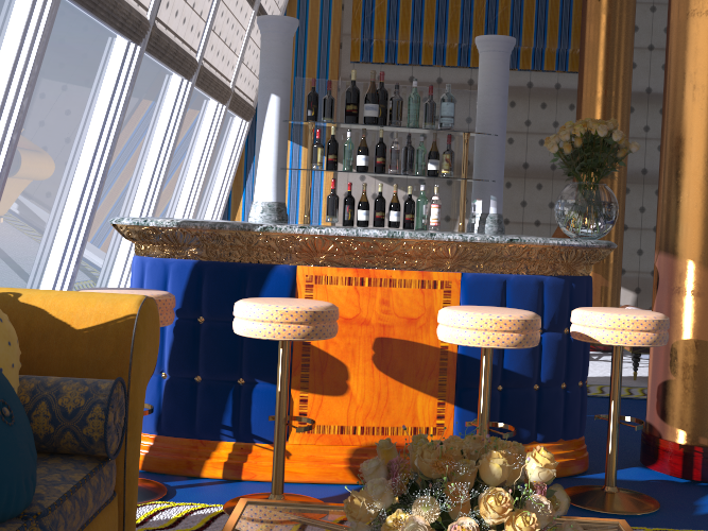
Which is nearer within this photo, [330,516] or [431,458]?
[431,458]

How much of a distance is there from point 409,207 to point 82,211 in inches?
87.6

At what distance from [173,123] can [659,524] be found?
517 cm

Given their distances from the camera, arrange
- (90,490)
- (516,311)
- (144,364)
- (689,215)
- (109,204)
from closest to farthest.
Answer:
(90,490), (144,364), (516,311), (689,215), (109,204)

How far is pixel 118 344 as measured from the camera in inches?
105

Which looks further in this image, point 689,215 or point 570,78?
point 570,78

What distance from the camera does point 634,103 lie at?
1037cm

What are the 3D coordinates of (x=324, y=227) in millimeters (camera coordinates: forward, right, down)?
(3858, -121, -155)

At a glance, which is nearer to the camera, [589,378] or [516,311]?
[516,311]

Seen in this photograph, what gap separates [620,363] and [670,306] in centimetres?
63

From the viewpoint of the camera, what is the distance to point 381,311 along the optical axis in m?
3.95

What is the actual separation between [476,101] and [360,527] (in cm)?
385

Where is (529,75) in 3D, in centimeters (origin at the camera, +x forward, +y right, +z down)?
(1041, 195, -212)

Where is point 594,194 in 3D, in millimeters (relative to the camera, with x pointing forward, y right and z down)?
(4176, 1077, -316)

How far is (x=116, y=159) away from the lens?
26.9m

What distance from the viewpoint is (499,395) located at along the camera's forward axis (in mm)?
4082

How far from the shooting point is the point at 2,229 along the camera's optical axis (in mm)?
24633

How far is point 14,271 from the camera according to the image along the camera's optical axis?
25.2m

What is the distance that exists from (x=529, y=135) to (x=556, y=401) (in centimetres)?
666

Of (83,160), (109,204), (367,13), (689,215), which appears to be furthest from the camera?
(109,204)

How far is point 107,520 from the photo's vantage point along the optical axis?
8.38 feet

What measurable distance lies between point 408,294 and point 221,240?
0.81 metres

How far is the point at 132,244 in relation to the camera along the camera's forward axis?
7.59m
